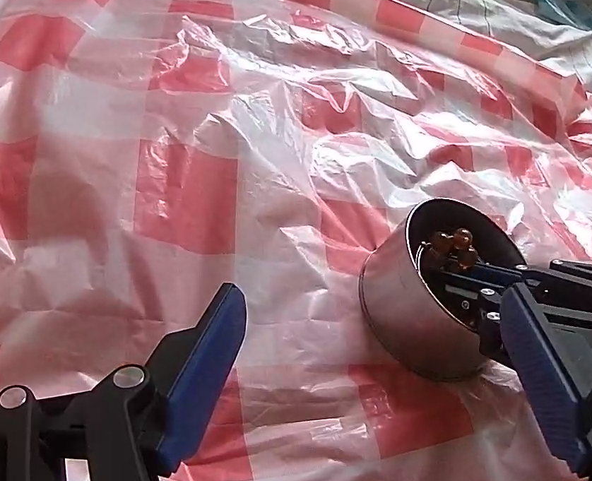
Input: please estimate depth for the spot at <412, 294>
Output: 20.4cm
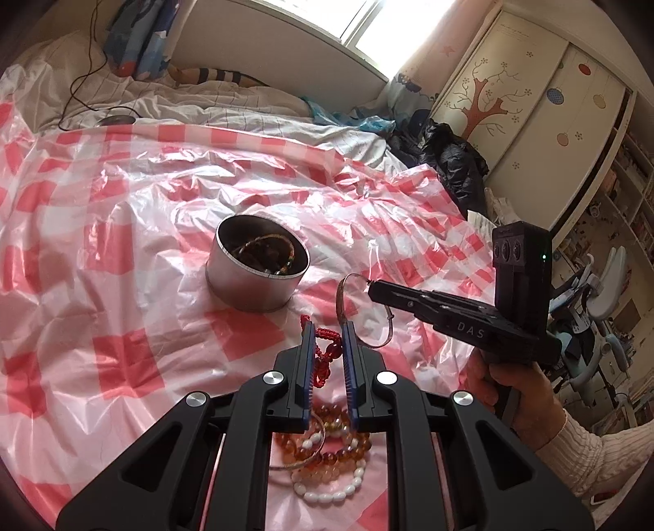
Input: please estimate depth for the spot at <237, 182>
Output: 38.4cm
